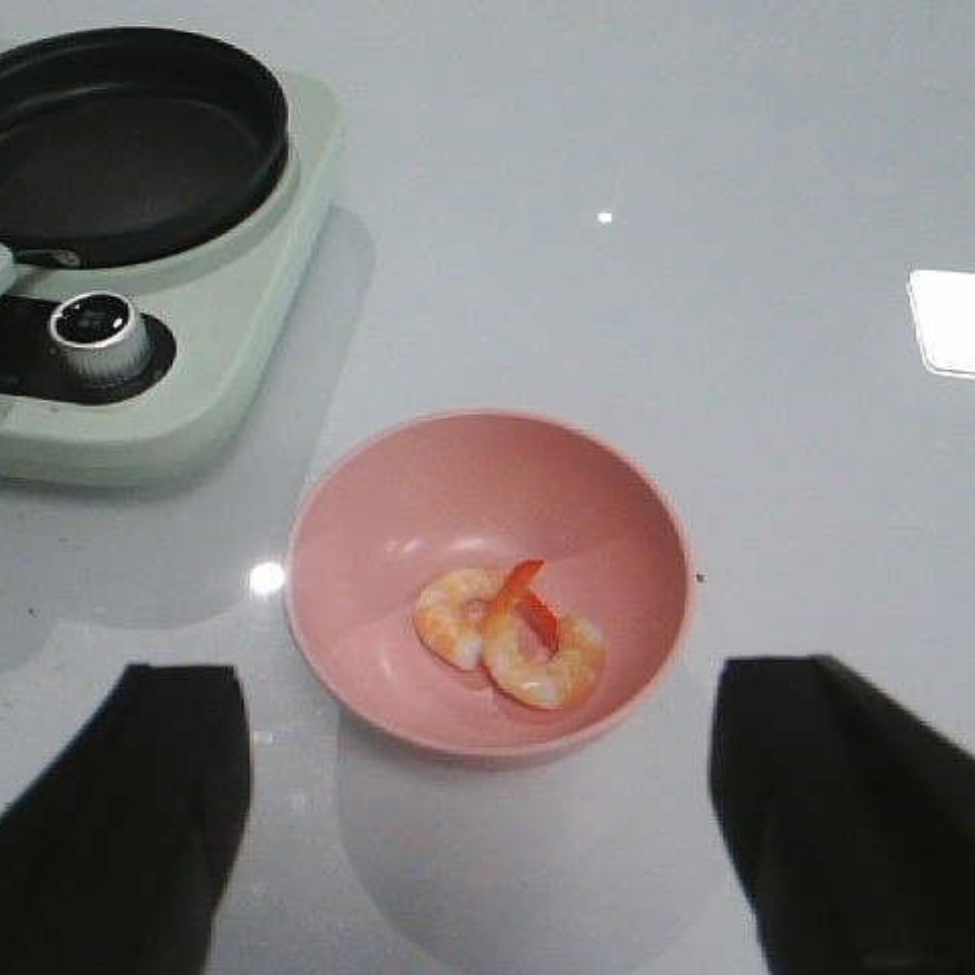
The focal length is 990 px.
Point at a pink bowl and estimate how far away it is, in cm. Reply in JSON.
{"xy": [476, 486], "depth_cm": 37.5}
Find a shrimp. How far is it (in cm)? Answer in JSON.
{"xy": [561, 681], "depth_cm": 34.3}
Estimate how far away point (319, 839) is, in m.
0.325
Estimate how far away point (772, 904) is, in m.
0.090
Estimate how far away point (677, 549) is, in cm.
33.3
